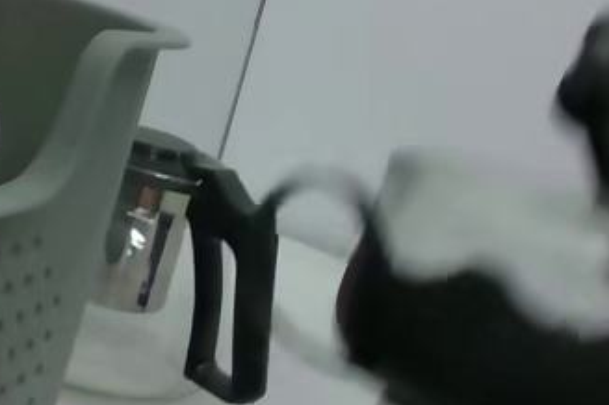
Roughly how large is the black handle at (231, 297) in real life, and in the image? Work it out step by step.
True span: about 10.6 cm
Edge pixels: (230, 402), (233, 171)
Span in pixels = sqrt((233 - 230)^2 + (402 - 171)^2) = 231 px
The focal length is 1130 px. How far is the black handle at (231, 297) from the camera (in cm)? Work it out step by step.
Depth = focal length * true span / span in pixels = 1130 * 10.6 / 231 = 51.9 cm
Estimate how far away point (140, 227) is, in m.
0.524
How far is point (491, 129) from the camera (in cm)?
86.2
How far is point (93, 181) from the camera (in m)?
0.291
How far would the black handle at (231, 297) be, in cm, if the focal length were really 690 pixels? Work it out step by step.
Depth = focal length * true span / span in pixels = 690 * 10.6 / 231 = 31.7 cm
